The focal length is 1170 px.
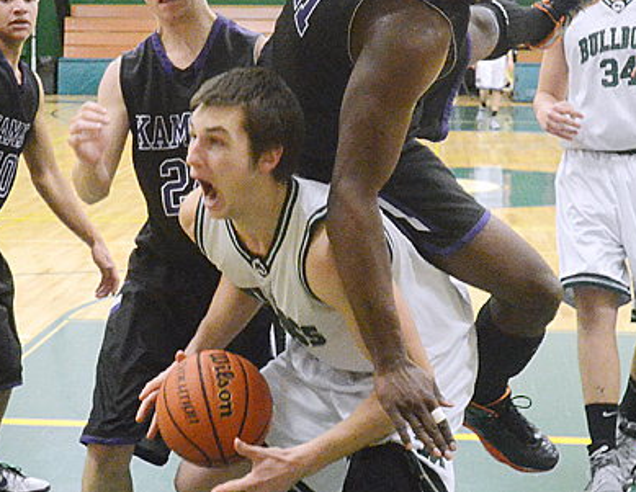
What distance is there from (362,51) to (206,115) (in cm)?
33

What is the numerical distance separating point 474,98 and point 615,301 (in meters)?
19.6

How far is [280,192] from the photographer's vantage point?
2383mm

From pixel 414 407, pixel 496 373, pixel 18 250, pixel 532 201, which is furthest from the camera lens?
pixel 532 201

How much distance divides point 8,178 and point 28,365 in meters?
1.83

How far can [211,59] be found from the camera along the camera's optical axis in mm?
3024

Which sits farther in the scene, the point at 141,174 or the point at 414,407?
the point at 141,174

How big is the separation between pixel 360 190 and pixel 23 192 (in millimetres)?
9766

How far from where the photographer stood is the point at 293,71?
2601 millimetres

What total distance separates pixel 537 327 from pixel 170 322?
96cm

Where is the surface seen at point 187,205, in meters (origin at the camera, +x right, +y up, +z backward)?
(-0.30, 0.09, -2.66)

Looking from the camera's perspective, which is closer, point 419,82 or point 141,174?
point 419,82

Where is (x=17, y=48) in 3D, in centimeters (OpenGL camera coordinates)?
(-95, 63, -368)

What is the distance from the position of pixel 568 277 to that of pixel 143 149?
1.62 metres

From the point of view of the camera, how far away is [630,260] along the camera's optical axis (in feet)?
13.2

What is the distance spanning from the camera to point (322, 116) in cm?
261

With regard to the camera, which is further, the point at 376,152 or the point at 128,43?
the point at 128,43

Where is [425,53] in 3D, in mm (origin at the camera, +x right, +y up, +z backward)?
(206, 369, -2240)

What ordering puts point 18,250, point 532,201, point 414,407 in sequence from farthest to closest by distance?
point 532,201
point 18,250
point 414,407

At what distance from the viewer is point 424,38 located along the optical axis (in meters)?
2.24

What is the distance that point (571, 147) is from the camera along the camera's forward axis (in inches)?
166

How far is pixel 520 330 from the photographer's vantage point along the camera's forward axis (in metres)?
3.14

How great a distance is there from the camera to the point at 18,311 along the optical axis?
6.40 m
